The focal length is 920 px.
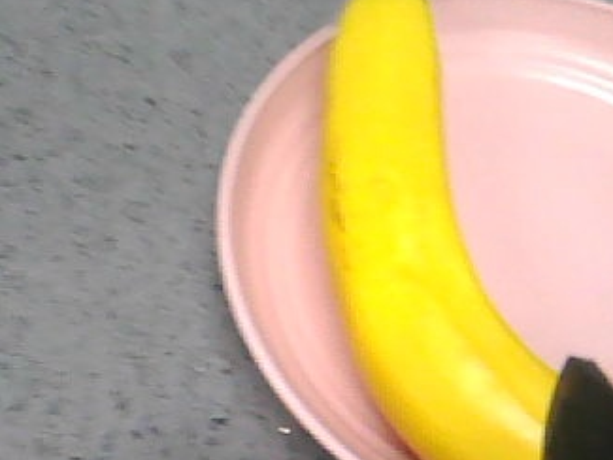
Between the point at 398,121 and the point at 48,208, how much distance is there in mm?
116

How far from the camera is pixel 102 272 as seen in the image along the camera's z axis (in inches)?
11.29

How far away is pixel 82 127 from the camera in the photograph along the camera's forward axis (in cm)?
31.6

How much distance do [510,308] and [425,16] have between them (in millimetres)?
97

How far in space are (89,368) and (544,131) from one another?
0.571 feet

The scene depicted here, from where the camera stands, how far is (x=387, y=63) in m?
0.284

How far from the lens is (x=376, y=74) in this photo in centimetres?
28.2

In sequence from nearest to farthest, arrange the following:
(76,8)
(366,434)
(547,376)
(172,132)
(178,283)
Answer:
(547,376) → (366,434) → (178,283) → (172,132) → (76,8)

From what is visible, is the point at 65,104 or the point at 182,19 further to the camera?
the point at 182,19

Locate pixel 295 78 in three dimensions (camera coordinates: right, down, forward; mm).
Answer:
(-4, -50, 304)

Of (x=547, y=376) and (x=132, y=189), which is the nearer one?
(x=547, y=376)

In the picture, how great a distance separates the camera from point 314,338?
10.82 inches

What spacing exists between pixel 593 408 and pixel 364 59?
0.659 feet

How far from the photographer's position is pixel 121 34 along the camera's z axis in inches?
13.38

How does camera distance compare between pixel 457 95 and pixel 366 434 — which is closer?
pixel 366 434

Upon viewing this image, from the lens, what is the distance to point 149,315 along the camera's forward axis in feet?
0.920

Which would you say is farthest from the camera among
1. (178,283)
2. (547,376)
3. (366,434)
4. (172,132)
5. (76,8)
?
(76,8)

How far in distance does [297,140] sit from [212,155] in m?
0.034

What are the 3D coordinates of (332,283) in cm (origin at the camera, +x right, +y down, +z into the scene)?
(0.8, 1.7, 28.6)

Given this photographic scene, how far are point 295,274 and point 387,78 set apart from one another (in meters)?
0.066

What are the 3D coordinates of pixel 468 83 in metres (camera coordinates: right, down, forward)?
(0.057, -0.051, 0.329)

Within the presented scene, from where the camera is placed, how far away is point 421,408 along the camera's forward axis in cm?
23.5

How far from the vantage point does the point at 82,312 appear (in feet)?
0.915
